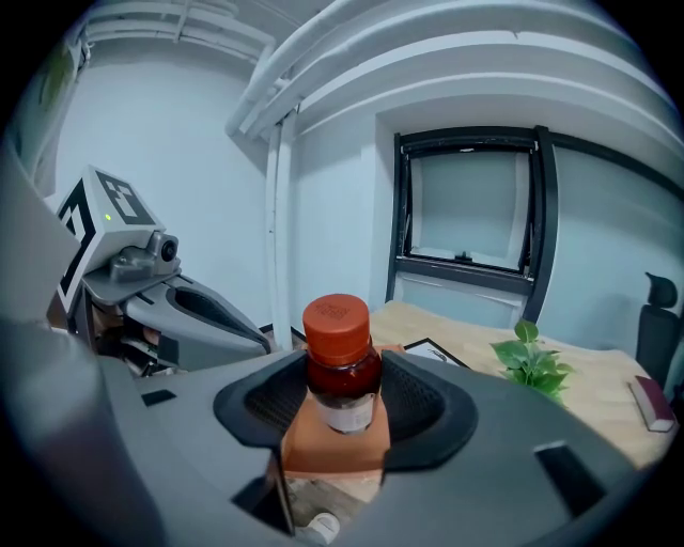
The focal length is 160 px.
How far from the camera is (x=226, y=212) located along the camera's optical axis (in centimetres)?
119.0

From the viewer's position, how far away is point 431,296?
1039 millimetres

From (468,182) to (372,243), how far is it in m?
0.795

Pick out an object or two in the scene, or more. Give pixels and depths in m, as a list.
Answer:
- small bottle (340, 358): 0.071 m

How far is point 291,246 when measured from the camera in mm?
1433

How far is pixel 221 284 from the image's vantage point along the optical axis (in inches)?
49.70

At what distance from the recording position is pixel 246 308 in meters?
1.468

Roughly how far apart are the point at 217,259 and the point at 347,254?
114.8cm

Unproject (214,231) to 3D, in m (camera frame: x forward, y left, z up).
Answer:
(1.148, 1.106, 0.355)

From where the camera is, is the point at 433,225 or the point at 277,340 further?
the point at 277,340

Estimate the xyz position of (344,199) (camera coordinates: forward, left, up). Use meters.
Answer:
(0.981, -0.008, 0.470)

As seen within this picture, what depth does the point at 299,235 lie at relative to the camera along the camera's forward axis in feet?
4.367

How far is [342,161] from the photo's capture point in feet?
3.086

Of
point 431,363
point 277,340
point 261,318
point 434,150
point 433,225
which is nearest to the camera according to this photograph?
point 431,363

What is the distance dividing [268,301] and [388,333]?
147.7 centimetres

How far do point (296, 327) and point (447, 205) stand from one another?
175.3 centimetres

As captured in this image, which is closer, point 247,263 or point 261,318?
point 247,263

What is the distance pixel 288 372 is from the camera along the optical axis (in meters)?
0.070
